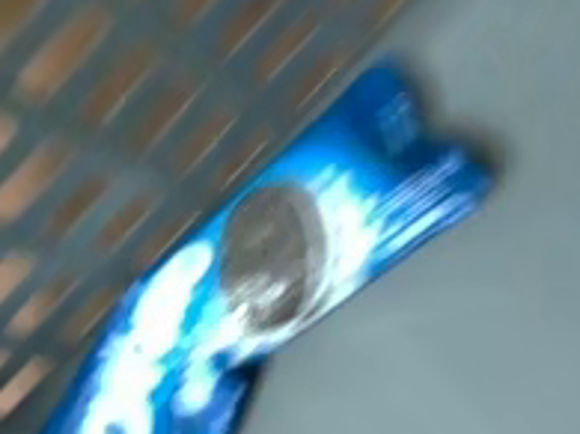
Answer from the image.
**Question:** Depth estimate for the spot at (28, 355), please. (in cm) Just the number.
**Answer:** 31.2

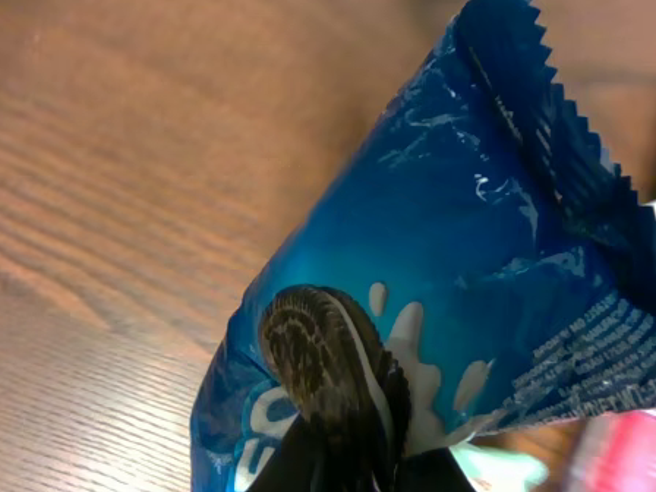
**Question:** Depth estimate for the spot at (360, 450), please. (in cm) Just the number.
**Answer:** 6.7

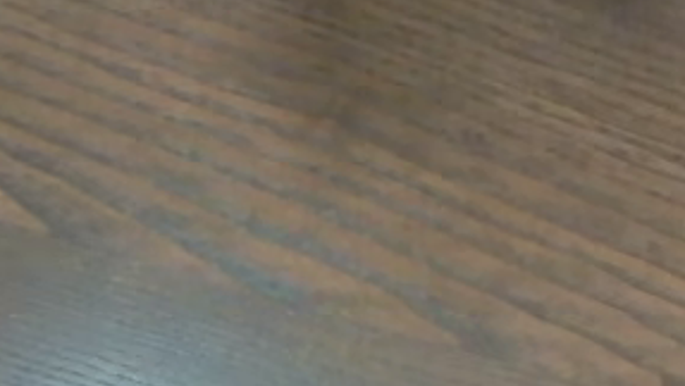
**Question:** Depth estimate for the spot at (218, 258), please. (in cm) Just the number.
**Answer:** 29.1

